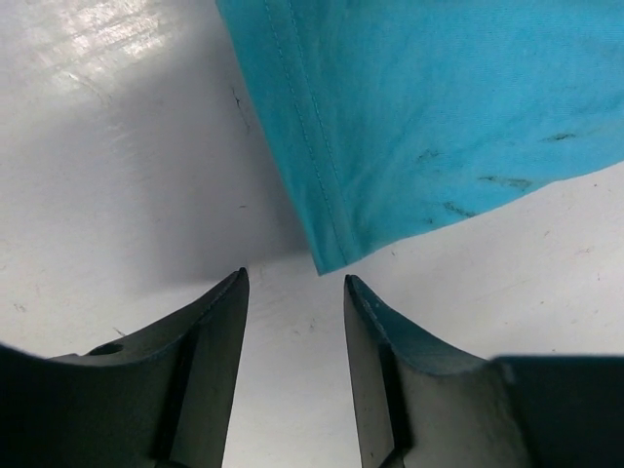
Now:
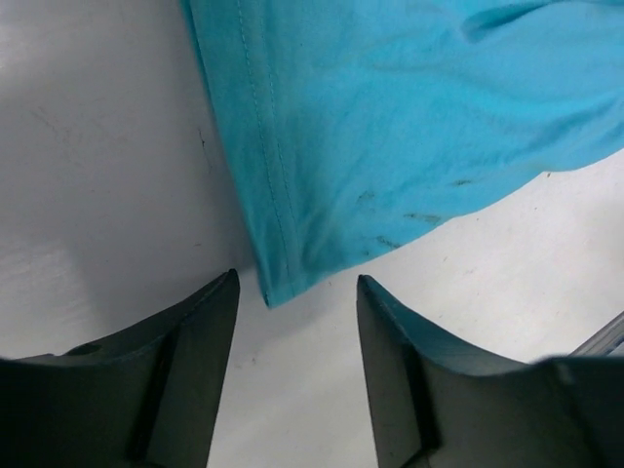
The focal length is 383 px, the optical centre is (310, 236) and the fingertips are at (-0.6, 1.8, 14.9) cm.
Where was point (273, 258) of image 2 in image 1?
[317, 222]
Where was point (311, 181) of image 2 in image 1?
[357, 139]
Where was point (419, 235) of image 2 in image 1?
[502, 203]
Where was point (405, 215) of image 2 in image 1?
[480, 178]
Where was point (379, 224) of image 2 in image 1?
[447, 188]
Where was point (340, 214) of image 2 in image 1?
[395, 176]
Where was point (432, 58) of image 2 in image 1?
out of view
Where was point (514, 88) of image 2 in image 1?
out of view
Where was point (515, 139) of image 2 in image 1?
out of view
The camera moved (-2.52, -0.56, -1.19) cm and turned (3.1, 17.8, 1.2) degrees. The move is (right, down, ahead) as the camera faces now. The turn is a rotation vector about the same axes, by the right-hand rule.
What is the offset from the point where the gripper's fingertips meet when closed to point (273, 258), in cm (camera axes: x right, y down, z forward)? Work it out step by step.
In image 1: (317, 222)
Lens distortion: small
With the camera's turn undone = (317, 222) rotated by (-3.1, -17.8, -1.2) degrees = (195, 244)
Parallax in x = 195 - 273 = -78 px
Pixels from centre = 195 - 310 = -115 px
Depth = (focal length × move right - pixels from centre × move ahead) / parallax = (383 × (-2.52) - (-115) × (-1.19)) / (-78) = (-965.16 - 136.85) / (-78) = -1102.01 / (-78) = 14.1 cm
Right of the camera = (x - centre x) × depth / focal length = (273 - 310) × 14.1 / 383 = -1.4 cm
Down from the camera = (y - centre y) × depth / focal length = (258 - 236) × 14.1 / 383 = 0.8 cm
Offset = (right, down, depth) - fingertips = (-1.4, 0.8, 14.1) - (-0.6, 1.8, 14.9) = (-0.8, -1.0, -0.8) cm
Between the fingers? maybe
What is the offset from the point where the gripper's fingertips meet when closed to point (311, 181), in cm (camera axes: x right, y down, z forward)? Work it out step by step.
In image 1: (357, 139)
Lens distortion: small
With the camera's turn undone = (357, 139) rotated by (-3.1, -17.8, -1.2) degrees = (235, 160)
Parallax in x = 235 - 311 = -76 px
Pixels from centre = 235 - 310 = -75 px
Depth = (focal length × move right - pixels from centre × move ahead) / parallax = (383 × (-2.52) - (-75) × (-1.19)) / (-76) = (-965.16 - 89.25) / (-76) = -1054.41 / (-76) = 13.9 cm
Right of the camera = (x - centre x) × depth / focal length = (311 - 310) × 13.9 / 383 = 0.0 cm
Down from the camera = (y - centre y) × depth / focal length = (181 - 236) × 13.9 / 383 = -2.0 cm
Offset = (right, down, depth) - fingertips = (0.0, -2.0, 13.9) - (-0.6, 1.8, 14.9) = (0.6, -3.8, -1.0) cm
Between the fingers? no
